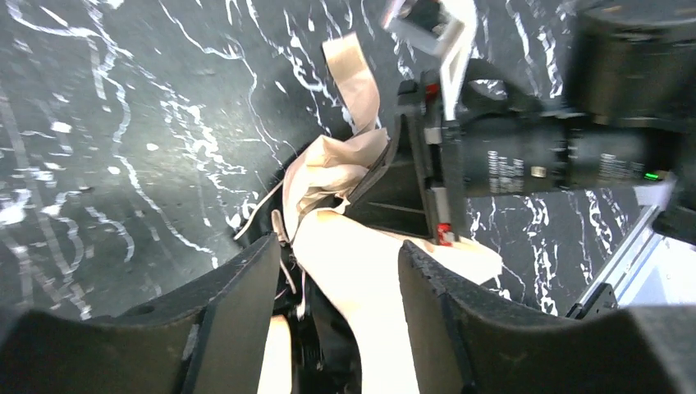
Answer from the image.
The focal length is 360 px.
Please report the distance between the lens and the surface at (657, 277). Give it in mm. 596 mm
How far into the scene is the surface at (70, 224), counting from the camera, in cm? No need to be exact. 21 cm
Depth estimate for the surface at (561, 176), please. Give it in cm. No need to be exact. 20 cm
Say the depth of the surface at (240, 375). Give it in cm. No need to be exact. 10 cm
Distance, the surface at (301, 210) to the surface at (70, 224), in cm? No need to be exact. 14 cm
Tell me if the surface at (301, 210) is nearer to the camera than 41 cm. Yep
